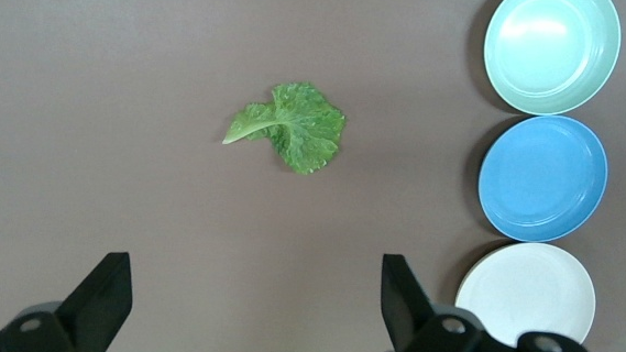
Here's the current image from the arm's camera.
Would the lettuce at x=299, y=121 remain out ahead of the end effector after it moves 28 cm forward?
yes
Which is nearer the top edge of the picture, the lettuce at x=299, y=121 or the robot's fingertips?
The lettuce at x=299, y=121 is nearer the top of the picture than the robot's fingertips.
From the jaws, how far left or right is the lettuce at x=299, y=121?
33 mm right to line up with the lettuce at x=299, y=121.
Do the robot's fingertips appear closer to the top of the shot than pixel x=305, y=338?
Yes.
